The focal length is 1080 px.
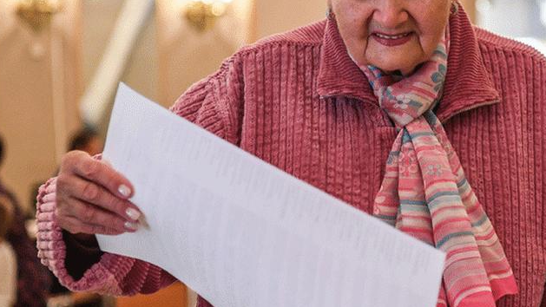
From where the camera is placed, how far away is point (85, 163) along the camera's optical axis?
1115mm

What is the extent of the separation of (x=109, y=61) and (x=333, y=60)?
8.34m

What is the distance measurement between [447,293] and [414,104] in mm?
243

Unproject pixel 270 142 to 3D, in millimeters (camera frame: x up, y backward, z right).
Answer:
(14, -1408, -3)

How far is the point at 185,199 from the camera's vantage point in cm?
100

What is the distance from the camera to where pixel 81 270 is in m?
1.29

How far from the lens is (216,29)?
9565mm

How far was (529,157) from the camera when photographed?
4.66 feet

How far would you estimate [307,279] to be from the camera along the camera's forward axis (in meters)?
0.92

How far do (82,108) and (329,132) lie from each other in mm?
8215

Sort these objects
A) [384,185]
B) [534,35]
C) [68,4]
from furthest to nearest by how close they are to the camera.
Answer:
[534,35], [68,4], [384,185]

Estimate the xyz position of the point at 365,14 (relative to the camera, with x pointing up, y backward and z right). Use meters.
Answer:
(0.17, -1.31, 0.11)

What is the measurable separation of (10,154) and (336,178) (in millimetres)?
8094

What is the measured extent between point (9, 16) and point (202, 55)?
5.43 feet

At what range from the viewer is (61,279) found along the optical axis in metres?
1.28

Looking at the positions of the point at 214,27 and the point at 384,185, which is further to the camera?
the point at 214,27

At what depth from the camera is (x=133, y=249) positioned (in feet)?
3.73

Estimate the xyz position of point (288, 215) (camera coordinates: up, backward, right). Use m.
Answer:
(-0.05, -0.91, 0.01)

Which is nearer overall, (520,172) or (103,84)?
(520,172)

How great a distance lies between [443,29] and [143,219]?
480 mm

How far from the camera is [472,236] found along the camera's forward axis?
1.27m

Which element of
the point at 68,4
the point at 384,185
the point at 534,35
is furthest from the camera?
the point at 534,35

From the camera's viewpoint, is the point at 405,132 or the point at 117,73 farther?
the point at 117,73
